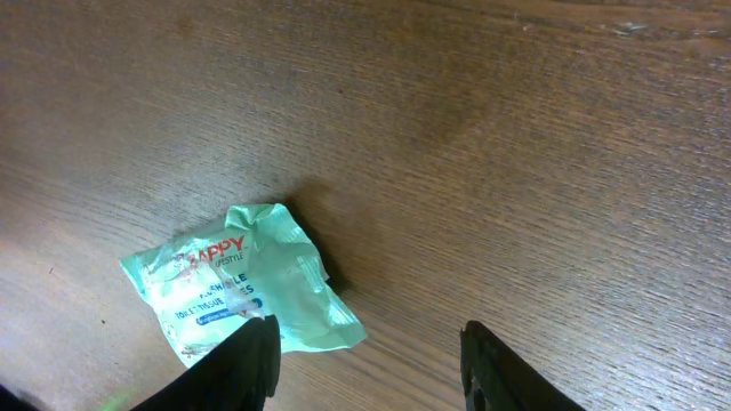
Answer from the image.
Say whether the spot at (x=267, y=218) is located less than 10 centimetres from the camera that shot this.
A) Yes
B) No

B)

Say whether the spot at (x=486, y=83) is located less than 23 centimetres from the camera that shot this.
A) No
B) Yes

B)

Say whether the spot at (x=387, y=198) is located less than 30 centimetres from the camera that shot this.
A) Yes
B) No

A)

Say whether the spot at (x=631, y=361) is located less than 20 centimetres from the camera that shot this.
A) No
B) Yes

B)

Say whether the spot at (x=653, y=330) is located less than 21 centimetres from the camera that shot this.
A) No
B) Yes

B)

